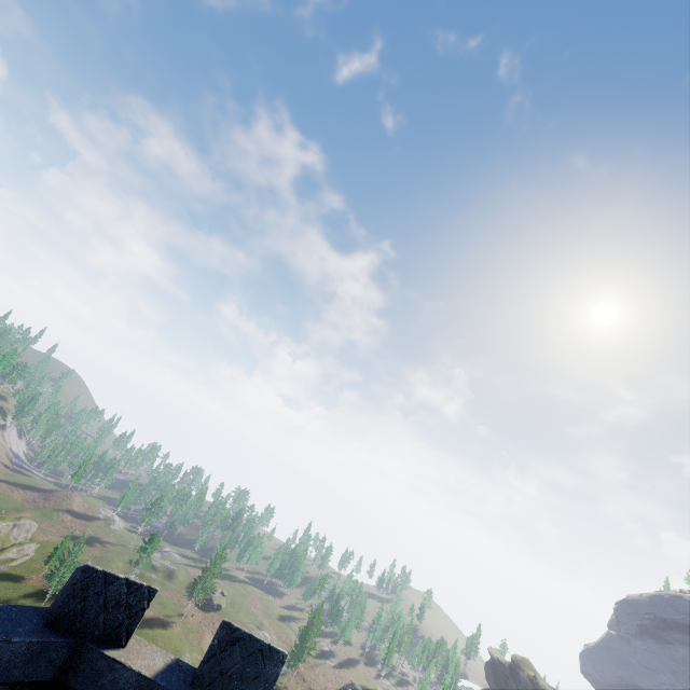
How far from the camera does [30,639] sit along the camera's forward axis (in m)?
5.25

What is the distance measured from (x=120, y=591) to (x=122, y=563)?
9845 cm

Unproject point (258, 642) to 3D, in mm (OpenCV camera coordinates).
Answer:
(-1593, 5451, 6332)

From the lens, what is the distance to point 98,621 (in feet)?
19.5

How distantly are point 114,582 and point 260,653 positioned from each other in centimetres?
291

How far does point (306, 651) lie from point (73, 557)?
47.1 metres

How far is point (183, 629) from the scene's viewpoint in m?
67.4

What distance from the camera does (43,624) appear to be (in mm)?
5668

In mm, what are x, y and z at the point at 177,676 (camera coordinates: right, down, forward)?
(-2950, 5833, 6070)

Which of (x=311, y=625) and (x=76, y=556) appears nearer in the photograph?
(x=76, y=556)

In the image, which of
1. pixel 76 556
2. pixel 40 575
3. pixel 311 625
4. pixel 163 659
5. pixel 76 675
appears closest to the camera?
pixel 76 675

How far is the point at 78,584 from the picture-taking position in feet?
19.3

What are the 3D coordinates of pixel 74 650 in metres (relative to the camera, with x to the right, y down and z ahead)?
(-4.44, 5.03, 5.68)

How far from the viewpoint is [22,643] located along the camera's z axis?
5.17 m

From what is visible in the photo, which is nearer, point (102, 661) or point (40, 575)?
point (102, 661)

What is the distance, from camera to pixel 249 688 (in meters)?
6.08

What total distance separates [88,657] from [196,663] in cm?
7631

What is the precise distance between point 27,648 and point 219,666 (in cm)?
295

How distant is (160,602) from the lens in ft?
232

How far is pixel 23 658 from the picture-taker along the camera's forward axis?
204 inches

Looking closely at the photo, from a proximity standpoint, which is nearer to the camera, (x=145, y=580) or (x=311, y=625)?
(x=311, y=625)

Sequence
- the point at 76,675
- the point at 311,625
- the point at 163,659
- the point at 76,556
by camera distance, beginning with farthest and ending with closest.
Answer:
1. the point at 311,625
2. the point at 76,556
3. the point at 163,659
4. the point at 76,675

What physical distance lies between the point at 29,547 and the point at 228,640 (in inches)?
3366
